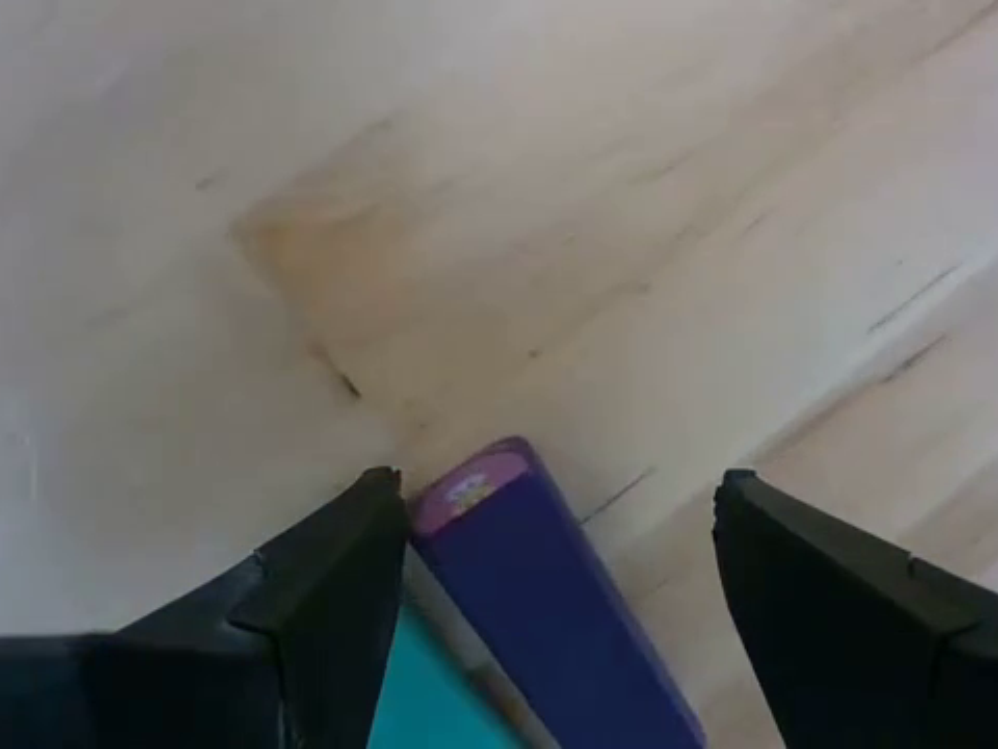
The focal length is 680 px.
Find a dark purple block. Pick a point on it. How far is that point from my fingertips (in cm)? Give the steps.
Where the fingertips would meet: at (563, 498), depth ≈ 11.0 cm
Dark purple block: at (502, 541), depth ≈ 11.2 cm
Ahead = object depth - fingertip depth = 11.2 - 11.0 = 0.2 cm
Right of the fingertips ≈ -1.0 cm
Down from the fingertips ≈ 0.8 cm
Distance = sqrt(ahead^2 + right^2 + down^2) = sqrt(0.2^2 + (-1.0)^2 + 0.8^2) = 1.3 cm
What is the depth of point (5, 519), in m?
0.100
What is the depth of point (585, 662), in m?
0.122
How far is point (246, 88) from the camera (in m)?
0.095
